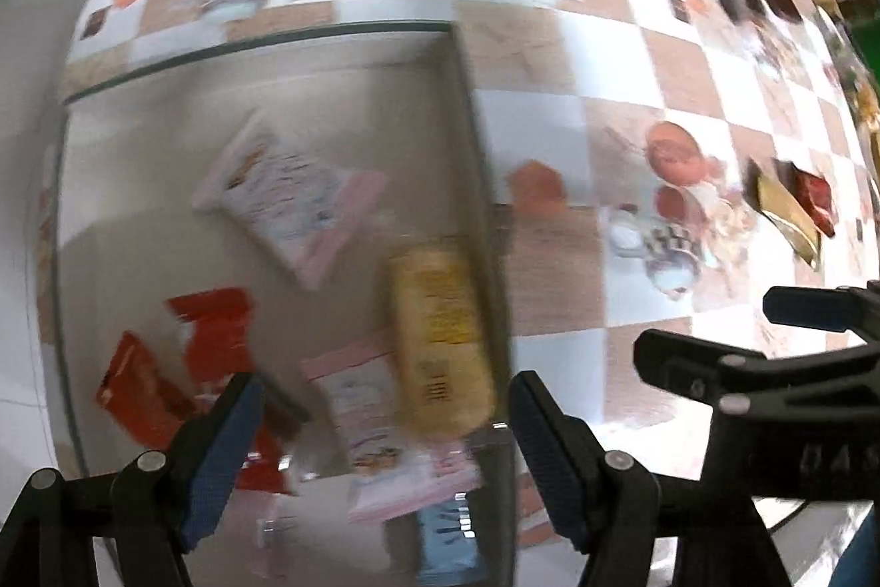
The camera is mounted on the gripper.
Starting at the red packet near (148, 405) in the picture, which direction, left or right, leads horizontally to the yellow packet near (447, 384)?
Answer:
right
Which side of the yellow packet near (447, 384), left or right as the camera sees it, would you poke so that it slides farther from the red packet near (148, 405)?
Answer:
left
